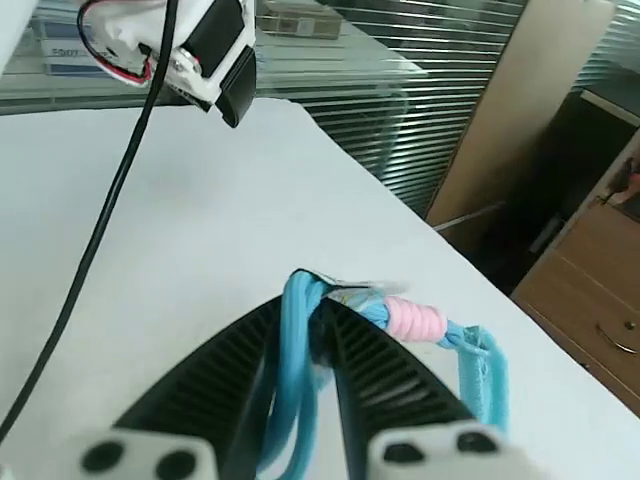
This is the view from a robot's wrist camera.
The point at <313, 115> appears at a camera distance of 88 centimeters.
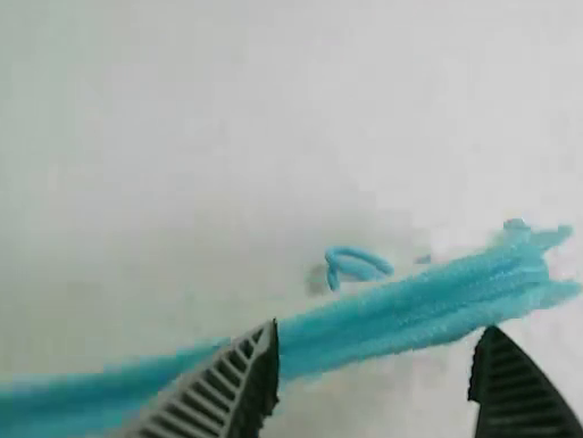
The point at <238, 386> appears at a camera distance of 11 centimeters.
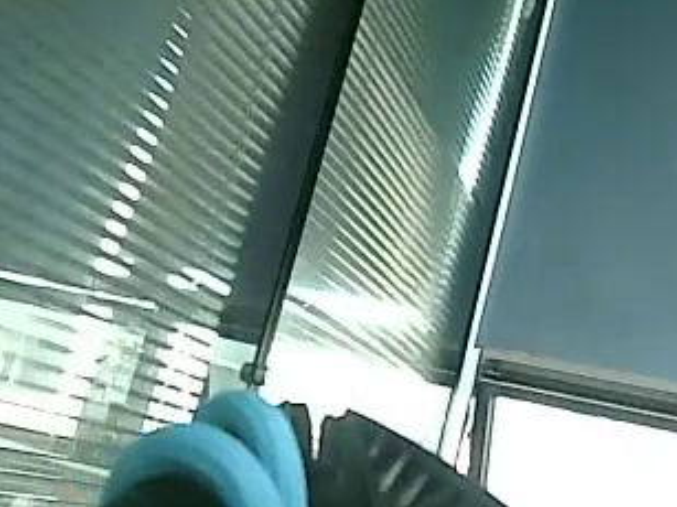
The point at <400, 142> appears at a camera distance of 171 centimeters.
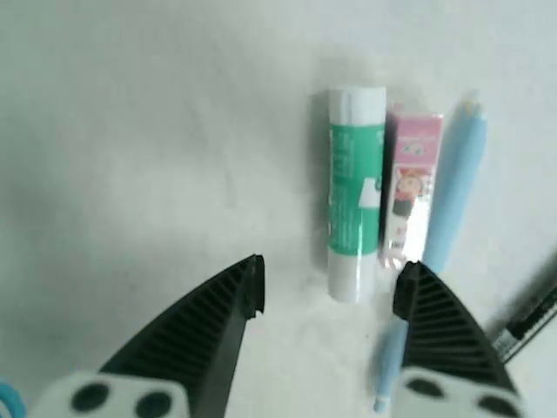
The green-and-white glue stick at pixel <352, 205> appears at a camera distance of 15 centimeters.
